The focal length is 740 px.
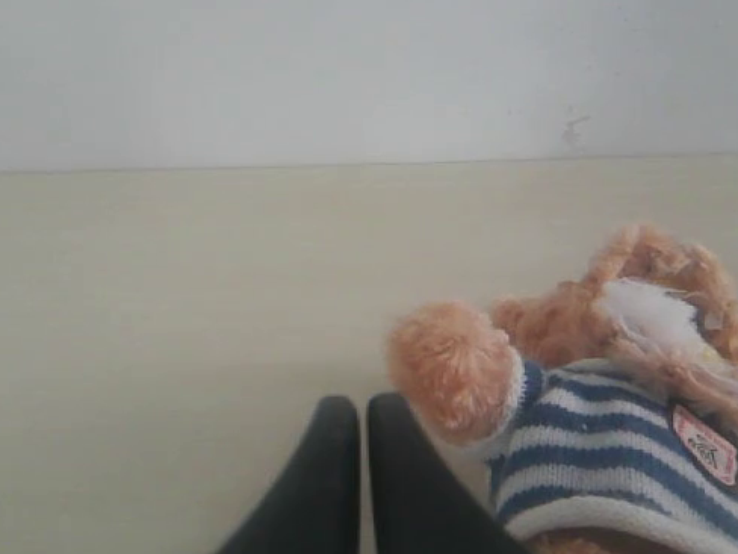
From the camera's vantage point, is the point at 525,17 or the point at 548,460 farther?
the point at 525,17

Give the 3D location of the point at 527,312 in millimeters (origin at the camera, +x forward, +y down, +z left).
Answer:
(357, 17, -75)

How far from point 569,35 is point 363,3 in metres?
0.170

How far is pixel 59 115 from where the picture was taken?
25.74 inches

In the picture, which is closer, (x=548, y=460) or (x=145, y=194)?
(x=548, y=460)

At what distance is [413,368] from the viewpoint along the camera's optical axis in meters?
0.265

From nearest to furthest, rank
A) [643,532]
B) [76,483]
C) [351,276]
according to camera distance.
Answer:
[643,532] → [76,483] → [351,276]

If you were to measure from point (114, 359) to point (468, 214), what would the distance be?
292mm

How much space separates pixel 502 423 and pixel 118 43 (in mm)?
493

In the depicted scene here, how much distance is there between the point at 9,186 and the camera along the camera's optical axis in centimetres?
67.2

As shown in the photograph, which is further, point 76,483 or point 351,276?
point 351,276

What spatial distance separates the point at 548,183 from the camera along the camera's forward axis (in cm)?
63.4

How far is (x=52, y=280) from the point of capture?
53.4 centimetres

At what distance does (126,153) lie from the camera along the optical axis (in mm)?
674

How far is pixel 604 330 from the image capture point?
30.6 centimetres

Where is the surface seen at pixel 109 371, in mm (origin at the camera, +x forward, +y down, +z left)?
(444, 56, 154)

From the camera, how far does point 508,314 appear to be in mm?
371

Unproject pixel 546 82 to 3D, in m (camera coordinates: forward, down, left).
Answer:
(0.632, -0.165, -0.151)

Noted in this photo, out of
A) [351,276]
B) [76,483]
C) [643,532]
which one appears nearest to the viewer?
[643,532]

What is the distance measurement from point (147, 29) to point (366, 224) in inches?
9.55

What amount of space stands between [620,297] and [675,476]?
9.0 cm

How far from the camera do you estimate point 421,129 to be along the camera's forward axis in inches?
25.91

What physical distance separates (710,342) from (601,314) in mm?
56
